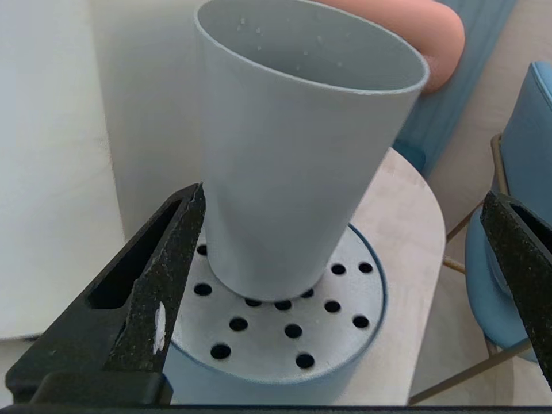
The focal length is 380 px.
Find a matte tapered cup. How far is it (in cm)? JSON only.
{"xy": [268, 135], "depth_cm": 10.8}
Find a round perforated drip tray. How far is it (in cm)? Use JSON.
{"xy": [273, 342], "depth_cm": 15.9}
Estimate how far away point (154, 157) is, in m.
0.157
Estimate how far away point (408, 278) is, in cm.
27.0
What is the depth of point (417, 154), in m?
1.137
